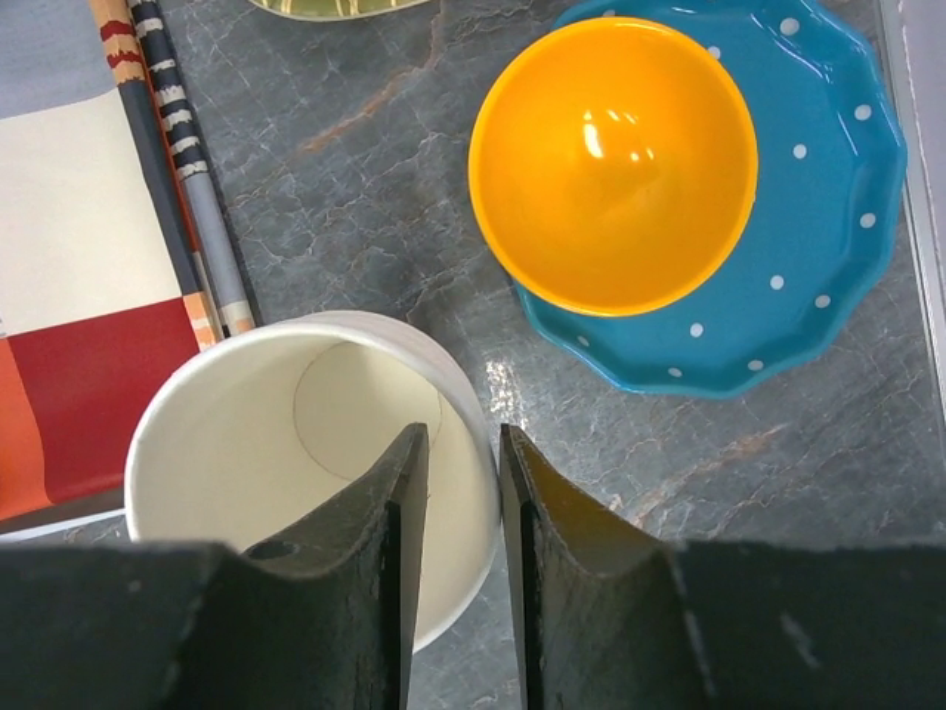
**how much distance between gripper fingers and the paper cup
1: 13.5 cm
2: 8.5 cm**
2

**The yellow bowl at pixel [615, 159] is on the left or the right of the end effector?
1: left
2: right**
2

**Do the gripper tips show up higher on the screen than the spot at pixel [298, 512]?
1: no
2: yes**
2

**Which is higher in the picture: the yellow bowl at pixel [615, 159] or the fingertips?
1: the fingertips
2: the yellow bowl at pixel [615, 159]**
2

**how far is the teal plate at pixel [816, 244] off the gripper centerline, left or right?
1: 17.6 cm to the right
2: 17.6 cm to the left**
1

